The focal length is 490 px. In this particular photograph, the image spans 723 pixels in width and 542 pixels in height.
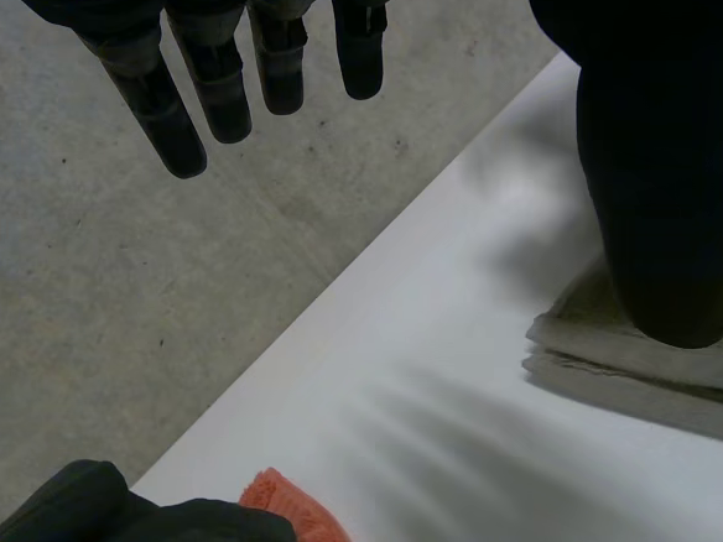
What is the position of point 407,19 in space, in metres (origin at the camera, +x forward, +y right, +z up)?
(0.715, 0.068, 0.369)

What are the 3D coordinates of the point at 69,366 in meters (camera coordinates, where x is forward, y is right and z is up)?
(0.551, -0.328, -0.108)

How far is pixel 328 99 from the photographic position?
66.8cm

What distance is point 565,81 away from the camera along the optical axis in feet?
2.249

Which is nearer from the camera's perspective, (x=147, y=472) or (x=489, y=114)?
(x=147, y=472)

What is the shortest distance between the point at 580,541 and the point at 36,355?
56.4 centimetres

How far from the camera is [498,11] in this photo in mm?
782

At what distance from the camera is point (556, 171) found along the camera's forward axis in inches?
18.43

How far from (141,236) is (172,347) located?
137 millimetres

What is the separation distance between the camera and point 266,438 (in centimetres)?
44.3

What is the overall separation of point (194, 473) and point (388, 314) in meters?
0.255

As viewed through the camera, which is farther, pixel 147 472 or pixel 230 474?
pixel 147 472

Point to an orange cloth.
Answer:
[296,526]

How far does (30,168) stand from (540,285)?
530 millimetres

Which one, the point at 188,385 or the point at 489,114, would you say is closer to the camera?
the point at 188,385

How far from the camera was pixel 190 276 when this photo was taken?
60.1 cm

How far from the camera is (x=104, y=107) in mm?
557

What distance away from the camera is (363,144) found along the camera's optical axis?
0.692 meters
